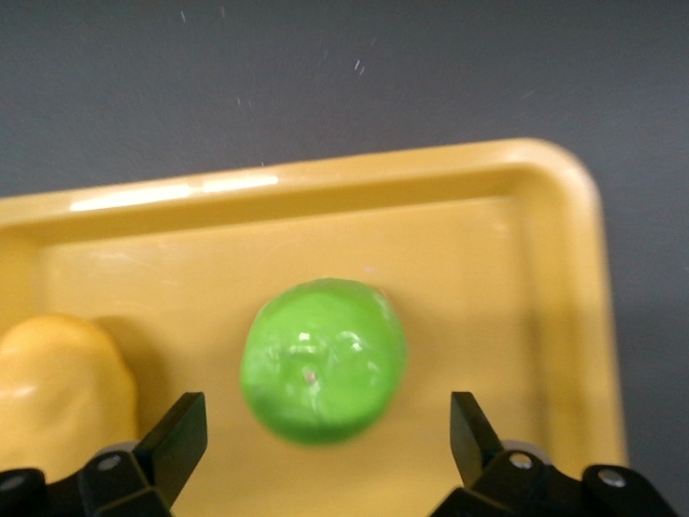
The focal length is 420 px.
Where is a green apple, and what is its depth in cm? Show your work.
Pixel: (324, 361)
Edges: (246, 341), (401, 380)
Size in the image = sqrt((401 - 246)^2 + (380 - 341)^2) = 160 px
Physical size ≈ 7.0 cm
Distance = focal length * physical size / size in the image = 420 * 7.0 / 160 = 18.4 cm
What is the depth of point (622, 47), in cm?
23.6
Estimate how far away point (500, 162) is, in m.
0.210
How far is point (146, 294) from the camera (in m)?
0.242
